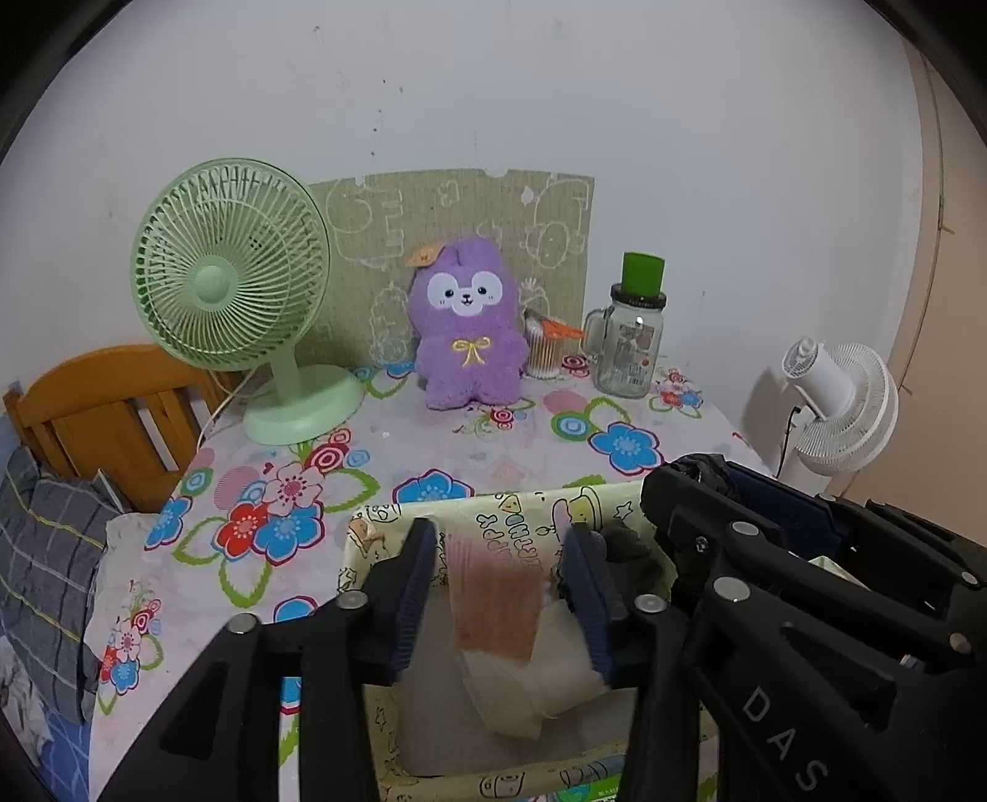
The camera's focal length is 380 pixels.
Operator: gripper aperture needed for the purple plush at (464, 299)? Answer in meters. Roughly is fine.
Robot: 0.12 m.
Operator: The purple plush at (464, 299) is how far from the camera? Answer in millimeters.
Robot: 433 mm.
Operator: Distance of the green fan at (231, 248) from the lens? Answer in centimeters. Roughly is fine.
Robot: 24 cm.
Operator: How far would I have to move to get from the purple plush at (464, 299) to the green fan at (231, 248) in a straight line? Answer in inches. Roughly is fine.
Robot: 11 in.
